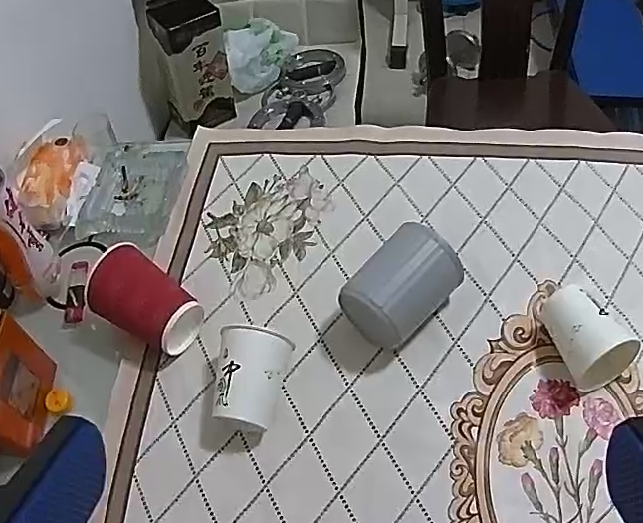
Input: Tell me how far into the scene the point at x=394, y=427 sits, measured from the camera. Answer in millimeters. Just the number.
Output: 559
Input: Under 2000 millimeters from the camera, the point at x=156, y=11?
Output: Yep
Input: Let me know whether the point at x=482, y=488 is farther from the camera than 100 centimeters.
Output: Nope
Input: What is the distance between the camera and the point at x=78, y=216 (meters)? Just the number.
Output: 0.741
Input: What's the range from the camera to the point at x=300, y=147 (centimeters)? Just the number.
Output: 79.4
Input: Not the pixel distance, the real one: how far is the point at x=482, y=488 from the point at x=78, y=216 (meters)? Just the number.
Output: 0.573
